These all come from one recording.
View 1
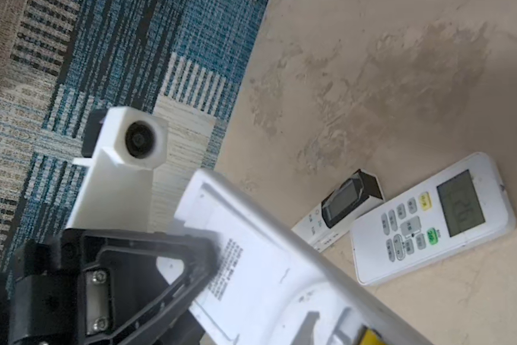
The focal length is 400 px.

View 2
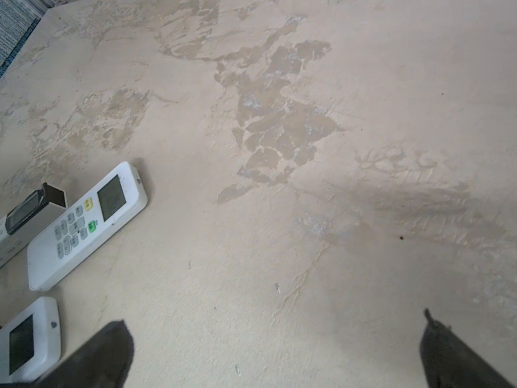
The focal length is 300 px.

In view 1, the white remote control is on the right.
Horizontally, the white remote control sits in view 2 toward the left.
